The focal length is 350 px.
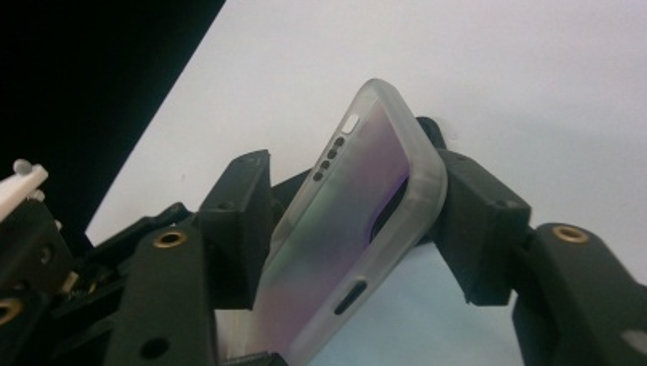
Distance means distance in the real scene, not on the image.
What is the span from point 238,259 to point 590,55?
205mm

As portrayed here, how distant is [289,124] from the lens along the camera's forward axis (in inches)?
11.78

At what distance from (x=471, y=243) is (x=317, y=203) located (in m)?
0.08

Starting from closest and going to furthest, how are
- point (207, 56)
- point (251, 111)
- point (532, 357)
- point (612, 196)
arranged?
point (532, 357), point (612, 196), point (251, 111), point (207, 56)

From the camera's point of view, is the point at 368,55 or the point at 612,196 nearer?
the point at 612,196

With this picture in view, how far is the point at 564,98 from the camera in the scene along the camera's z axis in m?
0.18

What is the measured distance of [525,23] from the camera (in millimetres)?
208

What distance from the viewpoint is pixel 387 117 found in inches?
4.57

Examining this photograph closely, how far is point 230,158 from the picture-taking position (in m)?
0.33

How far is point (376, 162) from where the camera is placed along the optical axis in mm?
116

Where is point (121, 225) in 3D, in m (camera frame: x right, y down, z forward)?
(-0.237, 0.050, 0.407)

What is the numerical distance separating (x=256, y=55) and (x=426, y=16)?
193mm

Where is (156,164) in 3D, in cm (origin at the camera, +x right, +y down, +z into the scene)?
(-19.9, -2.2, 41.5)

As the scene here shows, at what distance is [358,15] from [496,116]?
0.548 feet

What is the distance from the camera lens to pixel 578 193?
15.9cm

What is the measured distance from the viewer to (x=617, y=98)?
0.17m

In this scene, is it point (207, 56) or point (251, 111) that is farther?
point (207, 56)

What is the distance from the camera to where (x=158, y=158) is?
0.42 meters

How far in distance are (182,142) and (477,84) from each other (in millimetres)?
317

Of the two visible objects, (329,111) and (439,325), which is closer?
(439,325)

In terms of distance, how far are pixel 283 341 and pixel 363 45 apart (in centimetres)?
23.9

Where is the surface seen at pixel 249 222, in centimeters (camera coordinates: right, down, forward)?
(-1.8, 0.9, 8.3)

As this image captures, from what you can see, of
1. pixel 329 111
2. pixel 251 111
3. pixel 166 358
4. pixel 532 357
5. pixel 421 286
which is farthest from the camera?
pixel 251 111
